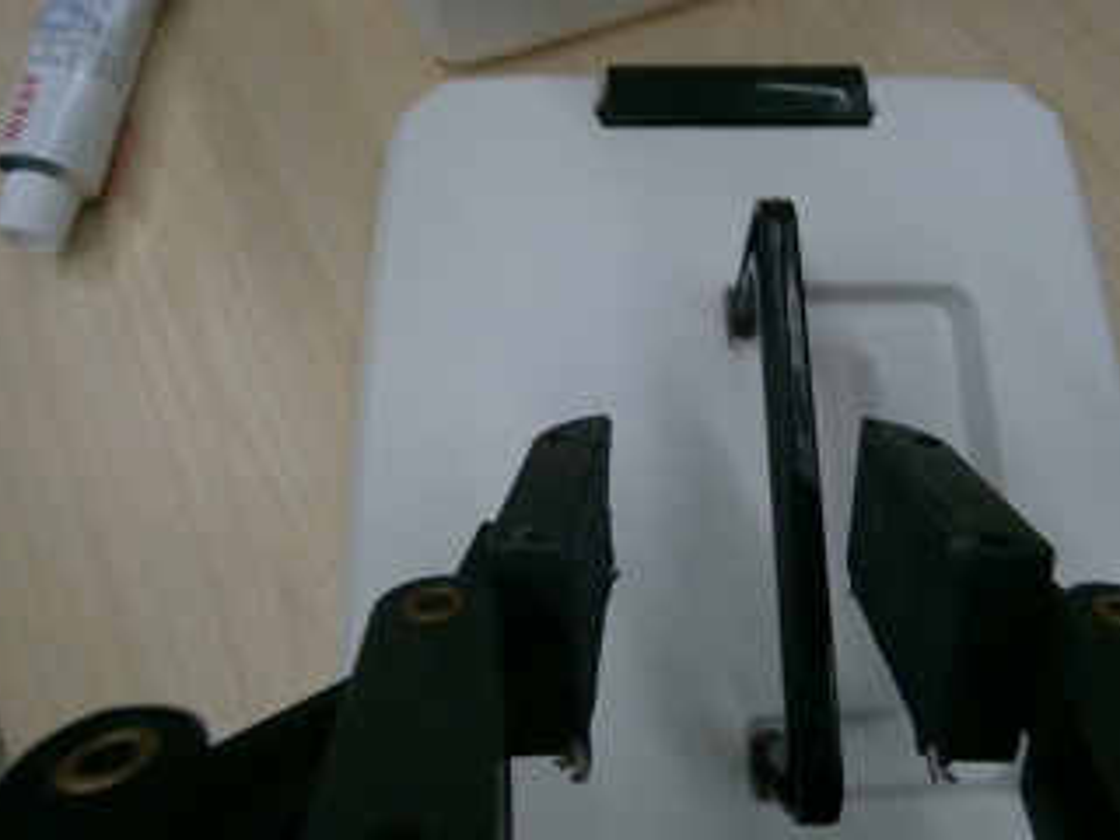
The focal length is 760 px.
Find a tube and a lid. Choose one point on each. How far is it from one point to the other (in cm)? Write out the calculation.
Tube: at (68, 103), depth ≈ 19.7 cm
Lid: at (36, 201), depth ≈ 19.1 cm
Offset in the image plane ≈ 2.7 cm
Depth offset = 19.7 − 19.1 = 0.6 cm
Straight-line distance = √(offset in the image plane² + depth offset²) = √(2.7² + 0.6²) = 2.8 cm
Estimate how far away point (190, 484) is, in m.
0.19
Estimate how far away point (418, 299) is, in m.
0.18
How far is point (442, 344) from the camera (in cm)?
17.3
